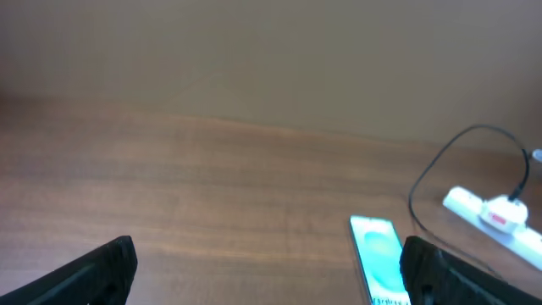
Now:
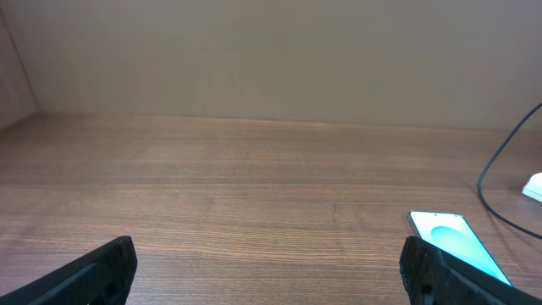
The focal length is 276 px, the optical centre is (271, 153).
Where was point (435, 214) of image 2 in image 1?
[370, 220]
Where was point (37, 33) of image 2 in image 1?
out of view
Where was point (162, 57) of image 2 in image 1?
[132, 50]
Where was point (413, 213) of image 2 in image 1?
[353, 218]
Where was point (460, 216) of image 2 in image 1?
[390, 222]
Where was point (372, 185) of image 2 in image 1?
[322, 191]
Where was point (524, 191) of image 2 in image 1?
[444, 203]
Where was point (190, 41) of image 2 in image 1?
[163, 39]
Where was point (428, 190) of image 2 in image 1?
[368, 198]
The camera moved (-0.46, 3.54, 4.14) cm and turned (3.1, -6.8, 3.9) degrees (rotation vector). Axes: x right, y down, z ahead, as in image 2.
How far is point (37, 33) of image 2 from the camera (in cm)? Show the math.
In image 1: out of view, so can't triangulate
Estimated depth ≈ 55.1 cm
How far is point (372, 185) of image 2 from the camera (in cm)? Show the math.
In image 1: (322, 191)
Lens distortion: small
Without the rotation = (322, 191) rotated by (-3.1, 6.8, -3.9) degrees = (361, 203)
Disparity in y = 203 − 185 = 18 px
Pixels from centre = 203 − 153 = 50 px
Depth = (focal length × move down − pixels from centre × move ahead) ÷ disparity = (276 × 3.54 − 50 × 4.14) ÷ 18 = (977.04 − 207) ÷ 18 = 770.04 ÷ 18 = 42.8 cm
